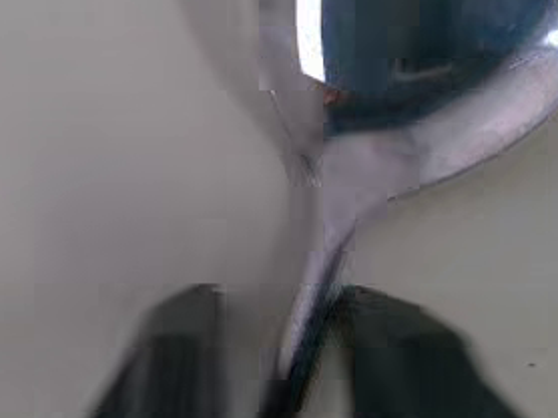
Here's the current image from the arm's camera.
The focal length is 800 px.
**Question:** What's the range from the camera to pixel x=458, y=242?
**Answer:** Approximately 10.9cm.

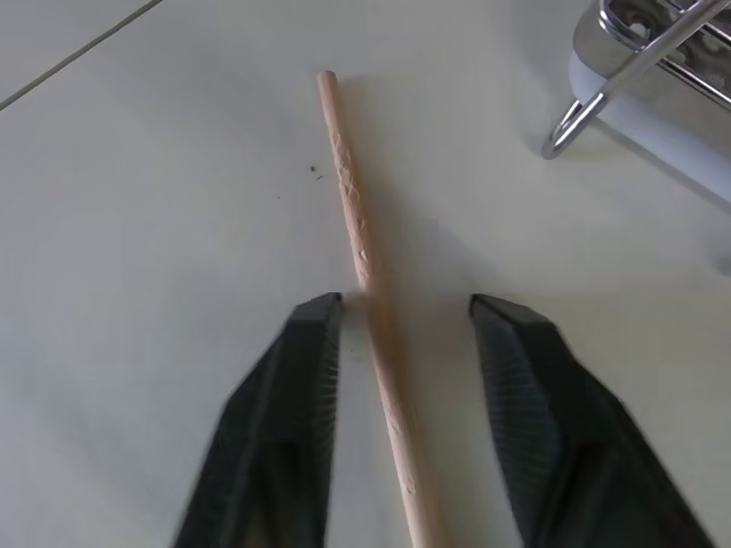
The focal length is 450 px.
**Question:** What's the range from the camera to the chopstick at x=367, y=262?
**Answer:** Approximately 10.4cm.

